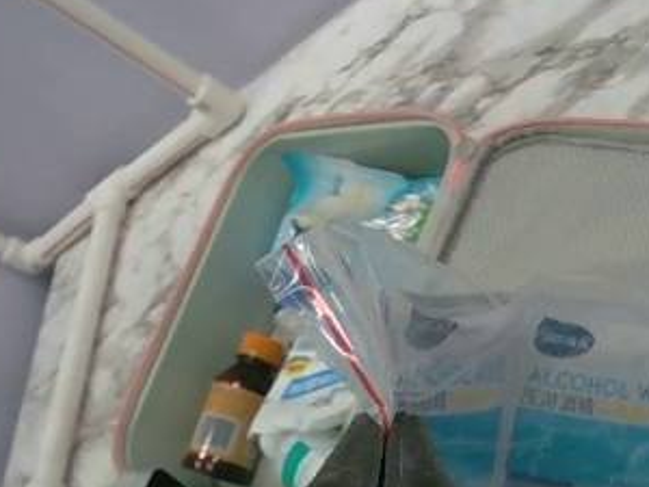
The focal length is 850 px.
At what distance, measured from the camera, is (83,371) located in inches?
32.82

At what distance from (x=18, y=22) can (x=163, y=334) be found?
15.45 inches

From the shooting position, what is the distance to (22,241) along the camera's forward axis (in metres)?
1.081

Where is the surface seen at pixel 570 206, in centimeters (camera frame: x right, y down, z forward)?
(11.9, -1.8, 40.3)

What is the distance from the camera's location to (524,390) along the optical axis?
16.0cm

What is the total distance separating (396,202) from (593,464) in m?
0.380

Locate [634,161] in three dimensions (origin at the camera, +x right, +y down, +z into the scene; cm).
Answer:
(14.7, -3.9, 39.4)

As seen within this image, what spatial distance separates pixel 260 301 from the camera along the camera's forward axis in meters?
0.609

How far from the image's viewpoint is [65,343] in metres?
0.853

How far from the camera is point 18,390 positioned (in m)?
1.000

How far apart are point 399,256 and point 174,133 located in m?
0.746

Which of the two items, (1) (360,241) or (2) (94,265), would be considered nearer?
(1) (360,241)

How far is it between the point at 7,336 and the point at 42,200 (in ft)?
0.534

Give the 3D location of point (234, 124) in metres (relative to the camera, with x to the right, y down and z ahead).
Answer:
(-0.084, -0.113, 0.852)

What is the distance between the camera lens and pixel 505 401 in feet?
0.520

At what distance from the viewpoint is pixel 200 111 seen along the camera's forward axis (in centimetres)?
84.0

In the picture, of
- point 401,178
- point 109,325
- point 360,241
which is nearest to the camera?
point 360,241

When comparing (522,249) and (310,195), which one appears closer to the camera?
(522,249)

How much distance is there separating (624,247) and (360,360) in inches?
10.29

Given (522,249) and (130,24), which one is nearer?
(522,249)

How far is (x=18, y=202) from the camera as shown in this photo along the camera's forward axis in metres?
1.033

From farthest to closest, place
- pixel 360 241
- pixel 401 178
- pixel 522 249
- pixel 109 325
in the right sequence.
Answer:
pixel 109 325
pixel 401 178
pixel 522 249
pixel 360 241

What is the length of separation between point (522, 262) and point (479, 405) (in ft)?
0.851
